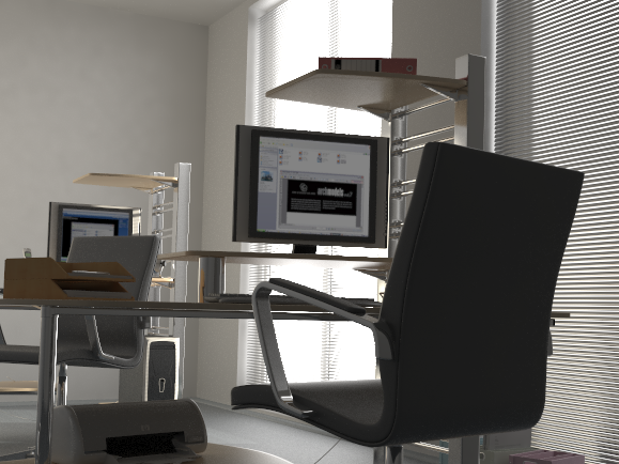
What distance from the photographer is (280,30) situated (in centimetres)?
665

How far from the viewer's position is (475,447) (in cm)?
299

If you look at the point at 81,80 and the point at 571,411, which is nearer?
the point at 571,411

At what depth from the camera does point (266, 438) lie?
17.4ft

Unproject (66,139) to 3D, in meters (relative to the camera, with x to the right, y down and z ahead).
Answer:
(-1.79, -0.68, 7.15)

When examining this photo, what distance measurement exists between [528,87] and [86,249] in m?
2.17

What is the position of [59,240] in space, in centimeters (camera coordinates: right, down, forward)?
(-142, 5, 548)

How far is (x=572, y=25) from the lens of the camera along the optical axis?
3983mm

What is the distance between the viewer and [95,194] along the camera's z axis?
7.22m

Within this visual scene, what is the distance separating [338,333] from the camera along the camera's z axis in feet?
19.3

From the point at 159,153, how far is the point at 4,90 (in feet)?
3.96

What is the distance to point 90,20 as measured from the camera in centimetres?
729

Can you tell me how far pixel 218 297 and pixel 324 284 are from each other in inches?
132

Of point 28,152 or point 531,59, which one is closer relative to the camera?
point 531,59

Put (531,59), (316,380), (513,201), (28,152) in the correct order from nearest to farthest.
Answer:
(513,201) → (531,59) → (316,380) → (28,152)

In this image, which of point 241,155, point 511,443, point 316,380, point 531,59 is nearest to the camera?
point 241,155

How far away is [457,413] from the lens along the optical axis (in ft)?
6.32

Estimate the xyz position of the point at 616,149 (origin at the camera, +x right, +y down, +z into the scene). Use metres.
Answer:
(1.22, -0.33, 3.71)

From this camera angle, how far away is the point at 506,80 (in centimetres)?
437

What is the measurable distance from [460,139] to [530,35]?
1375mm

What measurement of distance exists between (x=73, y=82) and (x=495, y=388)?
580 cm

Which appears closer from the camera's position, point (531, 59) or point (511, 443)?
point (511, 443)

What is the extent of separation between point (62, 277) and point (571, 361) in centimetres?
220
